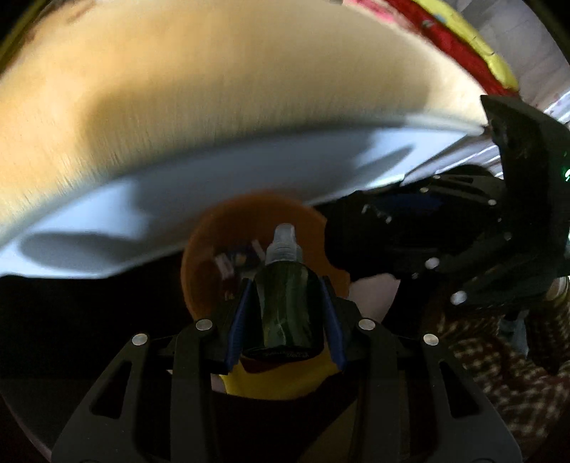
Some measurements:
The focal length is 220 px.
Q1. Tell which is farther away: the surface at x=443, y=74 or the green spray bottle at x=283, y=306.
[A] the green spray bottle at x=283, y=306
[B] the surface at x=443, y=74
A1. [B] the surface at x=443, y=74

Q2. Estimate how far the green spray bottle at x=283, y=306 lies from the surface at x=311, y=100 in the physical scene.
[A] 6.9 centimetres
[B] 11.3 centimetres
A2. [B] 11.3 centimetres

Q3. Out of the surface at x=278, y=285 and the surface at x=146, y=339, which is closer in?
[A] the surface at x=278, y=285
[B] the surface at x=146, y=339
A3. [B] the surface at x=146, y=339

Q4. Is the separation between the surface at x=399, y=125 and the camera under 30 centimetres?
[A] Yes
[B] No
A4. [A] Yes

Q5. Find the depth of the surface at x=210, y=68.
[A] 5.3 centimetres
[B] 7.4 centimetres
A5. [B] 7.4 centimetres

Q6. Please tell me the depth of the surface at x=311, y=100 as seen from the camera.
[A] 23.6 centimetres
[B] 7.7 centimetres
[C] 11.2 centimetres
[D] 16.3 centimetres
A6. [C] 11.2 centimetres

